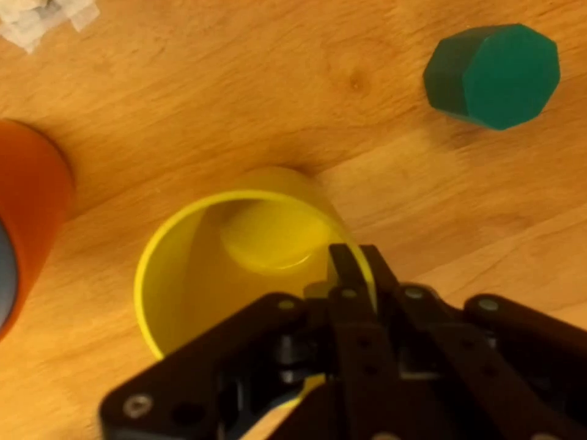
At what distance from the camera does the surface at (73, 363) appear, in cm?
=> 24.0 centimeters from the camera.
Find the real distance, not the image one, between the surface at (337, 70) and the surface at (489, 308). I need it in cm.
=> About 12.8 centimeters apart.
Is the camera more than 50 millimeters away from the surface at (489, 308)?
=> yes
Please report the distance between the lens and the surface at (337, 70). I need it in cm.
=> About 20.5 centimeters.
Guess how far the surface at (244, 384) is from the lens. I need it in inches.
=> Roughly 4.1 inches.
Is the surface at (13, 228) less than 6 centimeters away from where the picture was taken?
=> no
